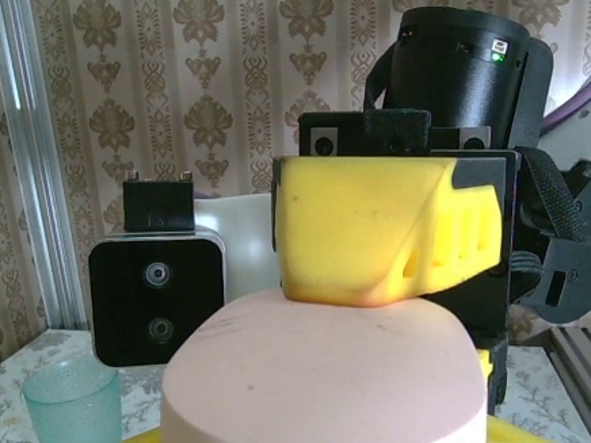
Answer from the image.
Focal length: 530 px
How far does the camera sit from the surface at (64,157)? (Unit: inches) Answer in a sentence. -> The z-distance from the camera to the surface at (64,157) is 30.9 in.
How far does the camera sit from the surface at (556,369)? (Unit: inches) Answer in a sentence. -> The z-distance from the camera to the surface at (556,369) is 24.1 in.
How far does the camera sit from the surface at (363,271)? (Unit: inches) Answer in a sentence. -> The z-distance from the camera to the surface at (363,271) is 3.3 in.
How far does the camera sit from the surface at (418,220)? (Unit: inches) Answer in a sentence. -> The z-distance from the camera to the surface at (418,220) is 3.5 in.
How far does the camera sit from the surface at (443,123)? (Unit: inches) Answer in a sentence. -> The z-distance from the camera to the surface at (443,123) is 8.4 in.
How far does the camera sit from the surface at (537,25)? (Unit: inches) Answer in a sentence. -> The z-distance from the camera to the surface at (537,25) is 24.9 in.
